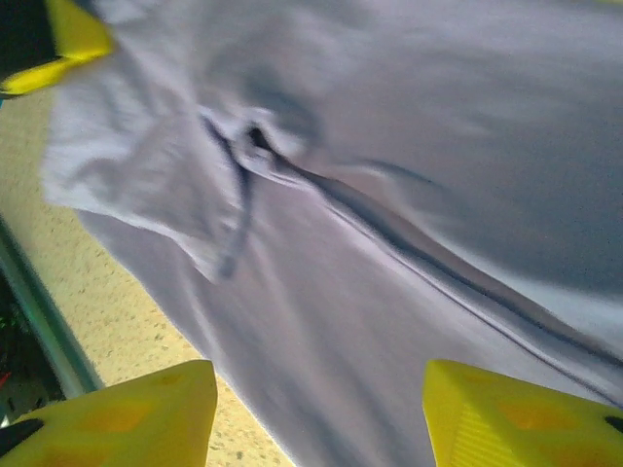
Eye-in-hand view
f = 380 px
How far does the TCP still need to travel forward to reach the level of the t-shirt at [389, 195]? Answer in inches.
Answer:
4.3
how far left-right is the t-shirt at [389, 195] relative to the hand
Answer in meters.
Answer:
right by 0.036
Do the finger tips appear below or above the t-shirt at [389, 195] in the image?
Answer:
below
